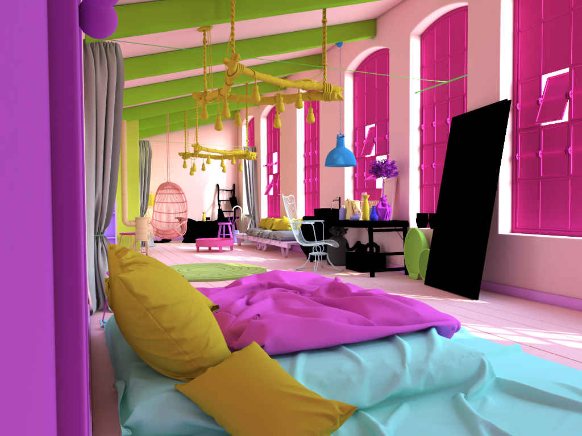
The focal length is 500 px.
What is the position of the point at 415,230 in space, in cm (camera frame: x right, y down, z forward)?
(176, 9, 714)

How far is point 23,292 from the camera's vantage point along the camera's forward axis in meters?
0.23

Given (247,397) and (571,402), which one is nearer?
(247,397)

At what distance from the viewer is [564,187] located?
5345 millimetres

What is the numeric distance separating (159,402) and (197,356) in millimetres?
257

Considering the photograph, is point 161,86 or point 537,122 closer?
point 537,122

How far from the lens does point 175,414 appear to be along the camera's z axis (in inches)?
86.8

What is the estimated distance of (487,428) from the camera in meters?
2.29

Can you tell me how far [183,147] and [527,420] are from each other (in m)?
14.1

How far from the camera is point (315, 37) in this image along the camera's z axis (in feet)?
26.0

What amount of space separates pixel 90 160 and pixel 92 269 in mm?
1102

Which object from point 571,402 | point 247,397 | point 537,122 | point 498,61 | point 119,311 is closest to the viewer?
point 247,397

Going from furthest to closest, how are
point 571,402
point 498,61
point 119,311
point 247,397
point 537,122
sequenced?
point 498,61
point 537,122
point 571,402
point 119,311
point 247,397

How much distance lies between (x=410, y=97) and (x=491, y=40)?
168cm

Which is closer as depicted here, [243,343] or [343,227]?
[243,343]

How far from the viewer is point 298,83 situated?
5.72m

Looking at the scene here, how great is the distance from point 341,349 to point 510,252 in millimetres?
3699

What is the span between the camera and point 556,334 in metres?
4.06

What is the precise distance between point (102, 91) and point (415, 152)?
451 cm

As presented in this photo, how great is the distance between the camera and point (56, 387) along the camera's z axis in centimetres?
43

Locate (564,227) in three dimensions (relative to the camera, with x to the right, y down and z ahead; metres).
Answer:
(2.91, 0.04, 5.35)

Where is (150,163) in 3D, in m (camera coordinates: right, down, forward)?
(-3.69, -1.59, 13.22)

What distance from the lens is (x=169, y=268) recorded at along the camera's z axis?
106 inches
